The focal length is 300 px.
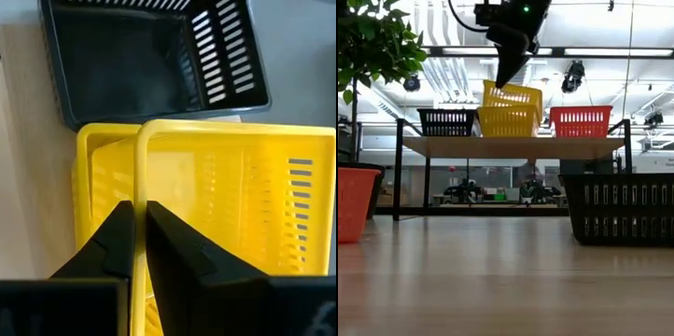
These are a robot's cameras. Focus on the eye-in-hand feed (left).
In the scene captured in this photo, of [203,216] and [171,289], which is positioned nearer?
[171,289]

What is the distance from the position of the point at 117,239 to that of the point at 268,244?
141 mm

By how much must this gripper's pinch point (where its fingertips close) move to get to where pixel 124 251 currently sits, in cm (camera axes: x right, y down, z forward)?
(-0.2, 0.1, -4.0)

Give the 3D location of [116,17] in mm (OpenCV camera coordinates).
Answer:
(-39, -115, 229)

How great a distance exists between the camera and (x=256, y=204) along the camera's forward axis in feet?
0.635

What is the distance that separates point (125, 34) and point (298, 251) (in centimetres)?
18.9

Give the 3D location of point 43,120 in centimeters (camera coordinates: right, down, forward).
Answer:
(-8.0, -3.0, 18.6)

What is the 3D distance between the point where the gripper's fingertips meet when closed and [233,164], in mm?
96

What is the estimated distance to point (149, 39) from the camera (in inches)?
9.68

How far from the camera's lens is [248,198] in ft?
0.639

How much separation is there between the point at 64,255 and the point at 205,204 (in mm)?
93

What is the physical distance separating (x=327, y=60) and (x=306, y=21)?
0.971 feet

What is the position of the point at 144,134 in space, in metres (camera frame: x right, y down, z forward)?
(-0.008, -0.011, 0.100)

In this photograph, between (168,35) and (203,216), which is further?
(168,35)

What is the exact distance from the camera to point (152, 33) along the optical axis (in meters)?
0.248

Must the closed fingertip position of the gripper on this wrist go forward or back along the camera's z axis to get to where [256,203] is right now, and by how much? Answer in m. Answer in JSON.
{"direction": "forward", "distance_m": 0.084}

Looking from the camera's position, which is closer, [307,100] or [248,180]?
[248,180]

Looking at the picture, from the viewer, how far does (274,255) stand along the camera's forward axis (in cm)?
19.2

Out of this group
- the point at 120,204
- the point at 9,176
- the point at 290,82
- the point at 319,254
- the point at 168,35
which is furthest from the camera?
the point at 290,82

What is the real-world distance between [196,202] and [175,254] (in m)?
0.123

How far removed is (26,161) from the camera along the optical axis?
178 millimetres

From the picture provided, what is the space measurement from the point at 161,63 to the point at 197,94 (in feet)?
0.137

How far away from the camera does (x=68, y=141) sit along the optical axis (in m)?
0.193

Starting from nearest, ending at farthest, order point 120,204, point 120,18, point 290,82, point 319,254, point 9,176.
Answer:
point 120,204 < point 319,254 < point 120,18 < point 9,176 < point 290,82

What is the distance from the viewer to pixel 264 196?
0.627 ft

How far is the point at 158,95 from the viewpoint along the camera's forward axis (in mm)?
245

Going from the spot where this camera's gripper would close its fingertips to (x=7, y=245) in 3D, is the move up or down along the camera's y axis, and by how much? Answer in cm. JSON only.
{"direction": "down", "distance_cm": 6.1}
